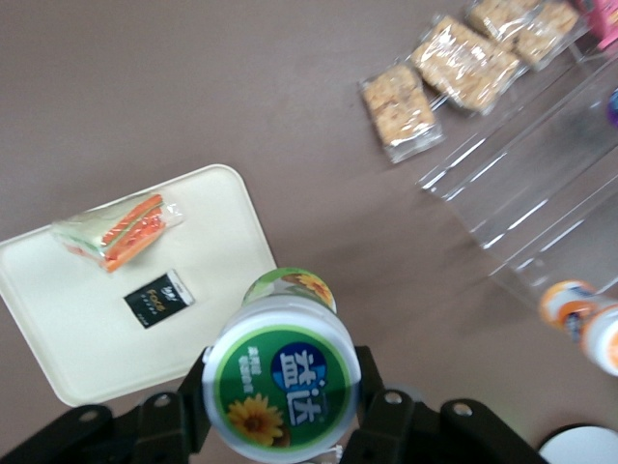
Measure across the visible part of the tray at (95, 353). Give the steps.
Actual size: about 38.6 cm
Edges: (23, 334), (267, 244)
Size in pixels = sqrt((267 - 23)^2 + (334 - 244)^2) = 260 px
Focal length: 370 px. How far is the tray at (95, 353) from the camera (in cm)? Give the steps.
Distance from the camera = focal length * actual size / size in pixels = 370 * 38.6 / 260 = 54.9 cm
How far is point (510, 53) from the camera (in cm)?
42.4
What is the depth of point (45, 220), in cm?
50.8
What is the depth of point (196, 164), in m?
0.490
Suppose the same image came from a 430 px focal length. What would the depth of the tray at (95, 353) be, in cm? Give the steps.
Distance from the camera = focal length * actual size / size in pixels = 430 * 38.6 / 260 = 63.8 cm
